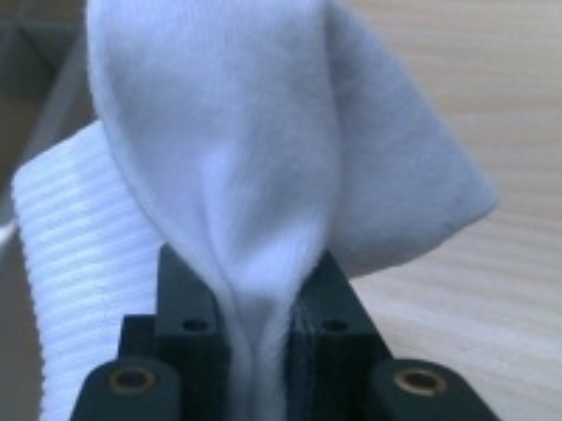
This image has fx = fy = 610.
By my estimate, pixel (453,192) is 10.5cm from the camera.
Pixel (521,231) lies at roughly 21.3cm from the camera.
The segment joining pixel (521,231) and pixel (479,37) has a length of 7.8cm.
The depth gap between pixel (240,383) and the farther pixel (479,37) is 16.3cm.
The depth of pixel (524,63) is 23.7cm.
The depth of pixel (391,9) is 25.7cm.
Measured in 3D, the distance from pixel (524,63) to pixel (391,9) is 5.4cm.
